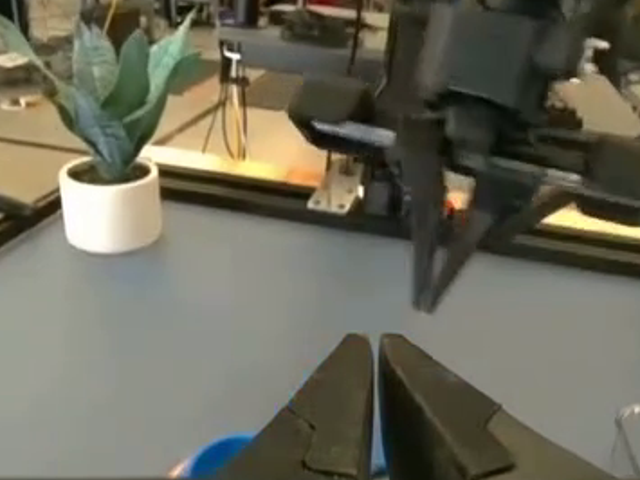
Operator: Estimate the true distance between pixel x=428, y=249 and pixel x=316, y=65. In mm, please. No need to be exact.
Robot: 811
Operator: Estimate the true distance between pixel x=630, y=296 and pixel x=166, y=428. In mm, please. No need to be exact.
Robot: 494
Operator: Estimate the true distance between pixel x=401, y=275 and pixel x=554, y=415. In mm, please. No need to be exact.
Robot: 223
Operator: How far off is pixel x=630, y=296 from whoever took this picture, in mm? No need to be exact.
Robot: 620
Operator: How much depth separates pixel x=316, y=65 from pixel x=0, y=114, in mm? No need to be exact.
Robot: 2862
Operator: Looking at this photo, what's the depth of pixel x=166, y=428, in mm? No need to be exact.
Robot: 404
